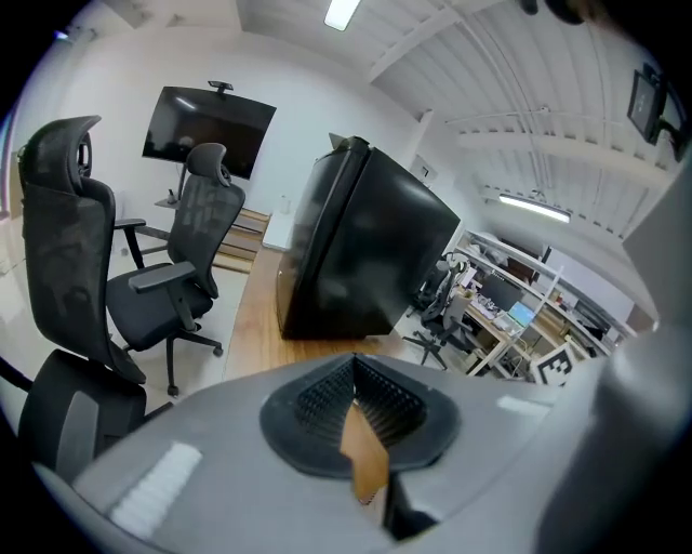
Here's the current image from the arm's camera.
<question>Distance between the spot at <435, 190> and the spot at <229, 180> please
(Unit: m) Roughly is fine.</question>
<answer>Approximately 2.51 m</answer>
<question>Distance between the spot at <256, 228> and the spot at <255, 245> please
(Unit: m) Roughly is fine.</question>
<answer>Approximately 0.19 m</answer>
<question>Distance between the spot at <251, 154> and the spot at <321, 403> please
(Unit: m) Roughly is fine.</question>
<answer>Approximately 1.75 m</answer>
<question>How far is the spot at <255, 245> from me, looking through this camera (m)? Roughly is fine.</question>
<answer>Approximately 1.67 m</answer>
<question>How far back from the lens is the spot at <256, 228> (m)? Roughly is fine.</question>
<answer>Approximately 1.59 m</answer>
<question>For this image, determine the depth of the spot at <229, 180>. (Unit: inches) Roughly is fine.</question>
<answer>Approximately 25 in</answer>
